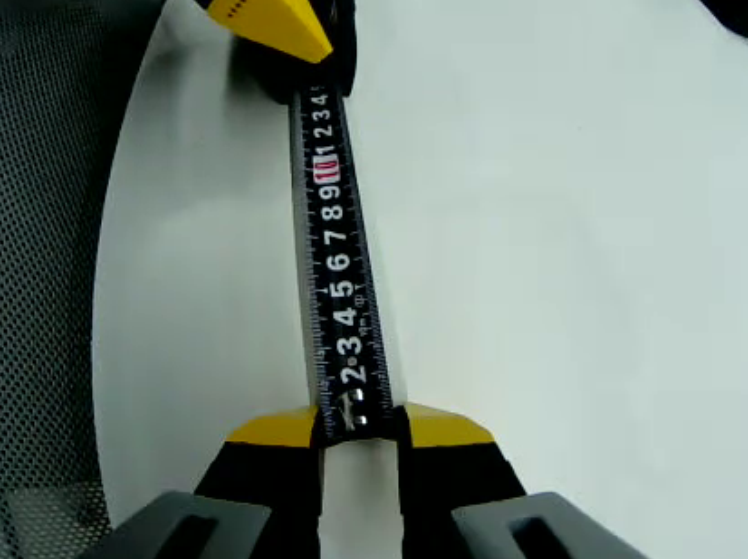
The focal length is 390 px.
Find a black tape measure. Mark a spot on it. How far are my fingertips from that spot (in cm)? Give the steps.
Where the fingertips would meet: at (361, 403), depth ≈ 12.5 cm
Black tape measure: at (354, 388), depth ≈ 11.8 cm
Ahead = object depth - fingertip depth = 11.8 - 12.5 = -0.7 cm
Right of the fingertips ≈ -0.3 cm
Down from the fingertips ≈ -0.9 cm
Straight-line distance = √(ahead² + right² + down²) = √((-0.7)² + (-0.3)² + (-0.9)²) = 1.2 cm
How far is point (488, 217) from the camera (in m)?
0.155
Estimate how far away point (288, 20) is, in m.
0.129
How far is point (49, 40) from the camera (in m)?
0.162
